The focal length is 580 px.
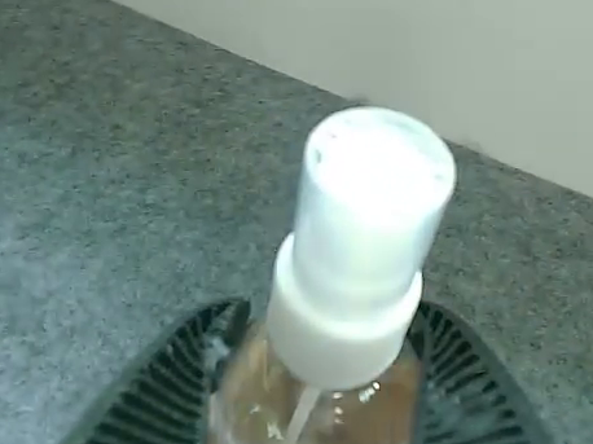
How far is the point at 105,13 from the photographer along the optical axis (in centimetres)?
37.1

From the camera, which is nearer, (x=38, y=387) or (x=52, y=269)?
(x=38, y=387)

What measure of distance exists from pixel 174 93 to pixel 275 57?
0.062m

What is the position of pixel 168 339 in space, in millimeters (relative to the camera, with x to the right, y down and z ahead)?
(-22, 20, 105)

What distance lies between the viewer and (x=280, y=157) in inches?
11.24

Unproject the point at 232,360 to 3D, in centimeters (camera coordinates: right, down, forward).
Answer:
(-1.2, 2.5, 10.9)

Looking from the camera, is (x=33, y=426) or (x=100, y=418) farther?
(x=33, y=426)

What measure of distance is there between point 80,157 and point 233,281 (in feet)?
0.341

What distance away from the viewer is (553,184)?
27.7cm

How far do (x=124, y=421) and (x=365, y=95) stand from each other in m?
0.254

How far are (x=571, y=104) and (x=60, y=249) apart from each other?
227 mm

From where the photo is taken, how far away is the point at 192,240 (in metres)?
0.250

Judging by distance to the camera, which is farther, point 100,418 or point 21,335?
point 21,335

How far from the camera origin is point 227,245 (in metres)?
0.248

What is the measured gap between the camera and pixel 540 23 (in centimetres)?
23.8

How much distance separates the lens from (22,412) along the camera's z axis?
200 mm

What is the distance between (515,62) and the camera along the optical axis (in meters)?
0.254

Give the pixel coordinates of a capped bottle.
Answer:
(329, 414)
